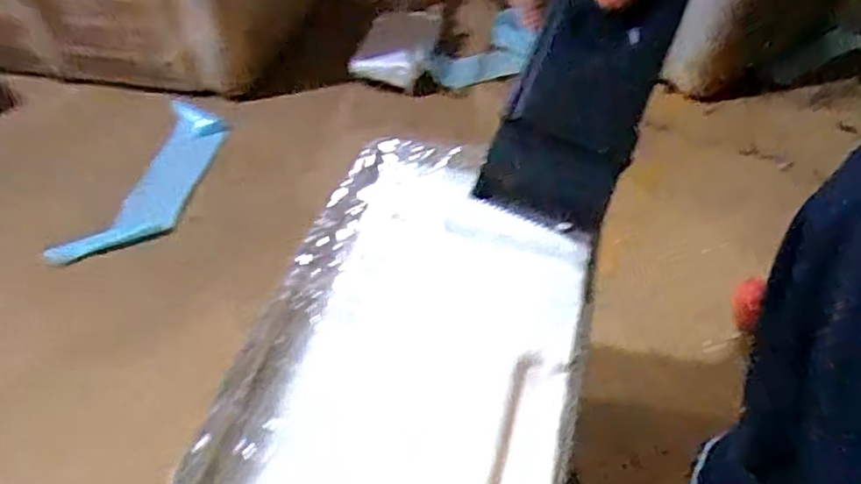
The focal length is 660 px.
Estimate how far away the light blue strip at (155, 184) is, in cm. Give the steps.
Opposite edges: (195, 105), (58, 265)
Real span ≈ 27.1 cm
Span in the image = sqrt((195 - 58)^2 + (265 - 105)^2) = 211 px
Depth = focal length * real span / span in the image = 660 * 27.1 / 211 = 84.8 cm
